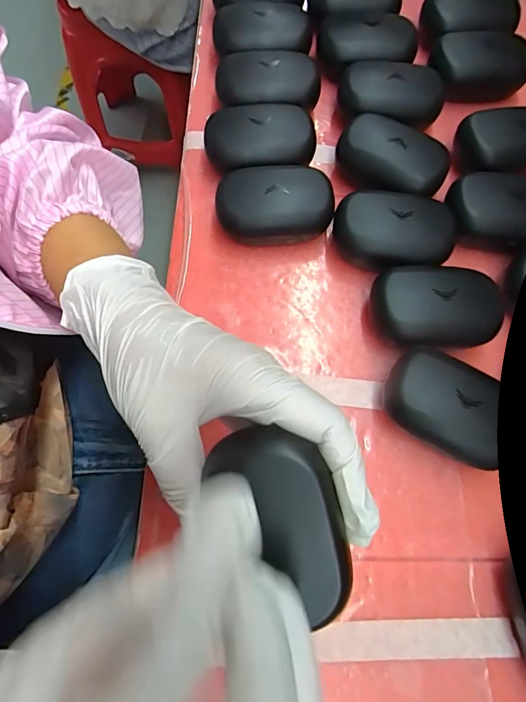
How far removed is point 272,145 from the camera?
0.994 feet

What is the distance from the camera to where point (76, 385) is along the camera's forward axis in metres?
0.301

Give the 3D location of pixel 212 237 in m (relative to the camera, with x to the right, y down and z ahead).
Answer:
(-0.039, -0.088, 0.311)

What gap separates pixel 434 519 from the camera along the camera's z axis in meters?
0.249

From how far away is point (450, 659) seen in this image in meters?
0.225

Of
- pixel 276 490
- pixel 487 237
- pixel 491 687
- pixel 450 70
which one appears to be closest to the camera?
pixel 276 490

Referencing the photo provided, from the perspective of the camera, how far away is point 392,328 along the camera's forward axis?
0.875 ft

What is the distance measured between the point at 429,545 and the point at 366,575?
44 mm

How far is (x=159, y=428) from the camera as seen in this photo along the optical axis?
0.169 metres

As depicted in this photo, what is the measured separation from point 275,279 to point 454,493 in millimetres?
189

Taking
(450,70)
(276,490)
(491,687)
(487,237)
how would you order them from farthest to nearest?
(450,70), (487,237), (491,687), (276,490)

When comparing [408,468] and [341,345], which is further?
[341,345]

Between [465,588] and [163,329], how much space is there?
231 mm

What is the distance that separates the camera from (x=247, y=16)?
35.1cm

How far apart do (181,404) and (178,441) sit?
0.016m

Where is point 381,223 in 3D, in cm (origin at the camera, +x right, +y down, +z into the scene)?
(8.4, -9.1, 28.3)

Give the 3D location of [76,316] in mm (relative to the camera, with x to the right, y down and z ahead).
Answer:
(-95, -18, 203)

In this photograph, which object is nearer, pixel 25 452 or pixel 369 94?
pixel 25 452

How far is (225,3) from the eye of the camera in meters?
0.362

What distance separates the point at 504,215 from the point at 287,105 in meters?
0.185

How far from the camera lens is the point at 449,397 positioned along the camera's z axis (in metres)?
0.237

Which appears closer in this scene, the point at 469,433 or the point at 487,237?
the point at 469,433

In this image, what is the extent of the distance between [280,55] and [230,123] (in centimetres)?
8.5
